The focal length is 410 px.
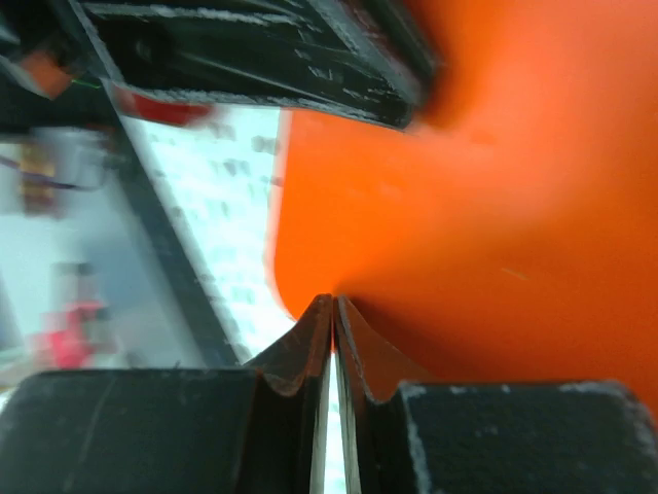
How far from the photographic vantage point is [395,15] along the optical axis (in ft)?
0.295

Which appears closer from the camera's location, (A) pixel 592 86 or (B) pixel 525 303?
(A) pixel 592 86

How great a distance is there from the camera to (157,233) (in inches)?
18.58

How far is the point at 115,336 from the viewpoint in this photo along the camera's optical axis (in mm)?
764

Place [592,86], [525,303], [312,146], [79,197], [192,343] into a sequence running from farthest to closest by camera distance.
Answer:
[79,197], [192,343], [312,146], [525,303], [592,86]

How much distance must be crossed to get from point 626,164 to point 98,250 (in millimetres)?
782

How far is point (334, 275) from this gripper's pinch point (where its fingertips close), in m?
0.010

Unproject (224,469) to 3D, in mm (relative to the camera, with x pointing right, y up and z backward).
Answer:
(-8, -16, -29)

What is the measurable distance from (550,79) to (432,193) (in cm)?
4.0

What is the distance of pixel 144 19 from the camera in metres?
0.097

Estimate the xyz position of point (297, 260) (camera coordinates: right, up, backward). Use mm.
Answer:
(-16, -3, -167)

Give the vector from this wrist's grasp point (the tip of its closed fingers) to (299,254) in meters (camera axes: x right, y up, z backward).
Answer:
(-0.014, 0.017, -0.016)

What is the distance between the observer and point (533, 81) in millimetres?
93

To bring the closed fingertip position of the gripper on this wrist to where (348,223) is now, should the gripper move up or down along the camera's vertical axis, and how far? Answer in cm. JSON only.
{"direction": "up", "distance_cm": 2.8}

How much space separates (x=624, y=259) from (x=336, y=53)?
8.1 cm

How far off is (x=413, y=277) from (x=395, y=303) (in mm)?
12

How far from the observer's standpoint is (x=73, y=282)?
939mm

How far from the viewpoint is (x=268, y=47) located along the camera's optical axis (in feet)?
0.330

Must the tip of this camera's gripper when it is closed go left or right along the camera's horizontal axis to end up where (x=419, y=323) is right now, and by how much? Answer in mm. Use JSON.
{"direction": "right", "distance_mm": 28}

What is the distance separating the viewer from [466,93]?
0.104m

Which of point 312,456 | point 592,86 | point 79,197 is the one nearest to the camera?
point 312,456

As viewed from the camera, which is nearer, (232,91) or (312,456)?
(312,456)

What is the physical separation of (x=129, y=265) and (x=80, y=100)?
0.230m

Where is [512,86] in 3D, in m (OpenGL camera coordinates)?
(0.042, 0.040, -0.096)

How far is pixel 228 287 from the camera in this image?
0.380 metres

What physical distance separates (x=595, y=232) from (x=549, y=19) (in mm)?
48

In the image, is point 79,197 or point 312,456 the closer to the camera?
point 312,456
